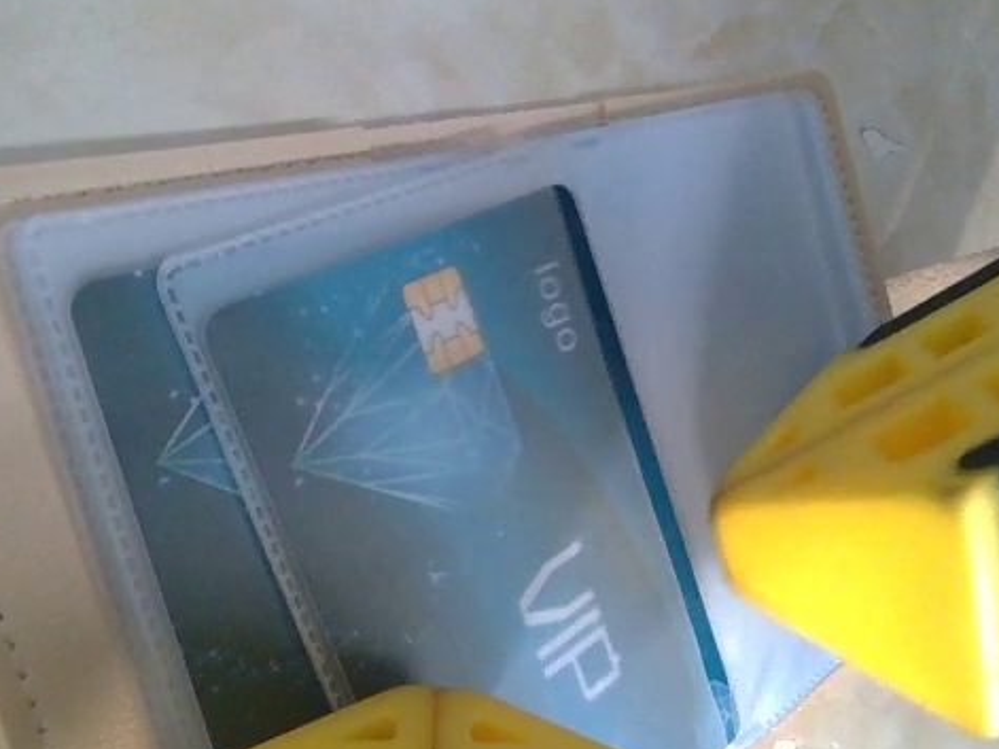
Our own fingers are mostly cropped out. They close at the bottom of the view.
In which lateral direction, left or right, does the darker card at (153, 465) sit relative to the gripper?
Hmm, left.

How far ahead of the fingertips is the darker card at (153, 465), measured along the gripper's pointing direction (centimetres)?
About 0.7 centimetres, forward only.

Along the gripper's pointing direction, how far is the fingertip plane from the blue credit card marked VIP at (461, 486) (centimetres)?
That'd be 2.1 centimetres.

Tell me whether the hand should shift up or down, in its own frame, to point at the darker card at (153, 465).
Move the gripper up.

